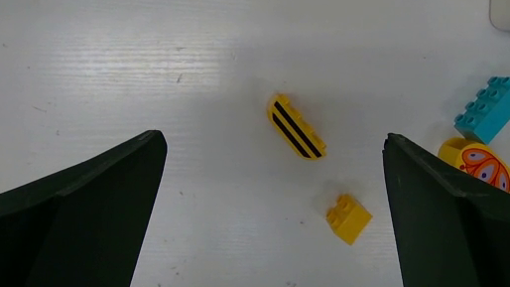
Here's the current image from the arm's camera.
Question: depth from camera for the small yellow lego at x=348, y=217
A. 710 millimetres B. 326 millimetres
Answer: B

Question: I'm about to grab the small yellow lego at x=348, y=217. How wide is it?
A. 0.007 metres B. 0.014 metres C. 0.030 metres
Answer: C

